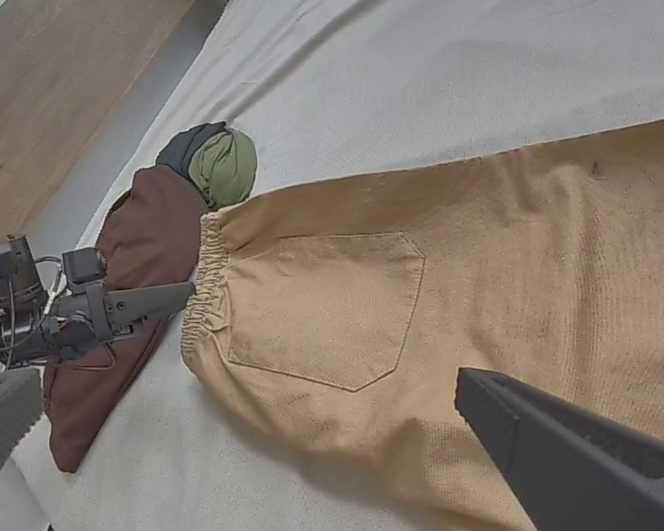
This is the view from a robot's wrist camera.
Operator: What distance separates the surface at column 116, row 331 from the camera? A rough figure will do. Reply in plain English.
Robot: In this image, the depth of the surface at column 116, row 331 is roughly 15 inches.
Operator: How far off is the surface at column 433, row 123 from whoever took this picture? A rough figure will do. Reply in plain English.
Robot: From where the picture was taken, the surface at column 433, row 123 is about 16 inches away.
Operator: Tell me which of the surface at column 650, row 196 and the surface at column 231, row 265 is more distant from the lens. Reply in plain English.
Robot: Between the surface at column 650, row 196 and the surface at column 231, row 265, the one lying at greater depth is the surface at column 231, row 265.
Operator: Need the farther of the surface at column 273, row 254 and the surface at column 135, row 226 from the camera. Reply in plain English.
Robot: Between the surface at column 273, row 254 and the surface at column 135, row 226, the object deeper in the scene is the surface at column 135, row 226.
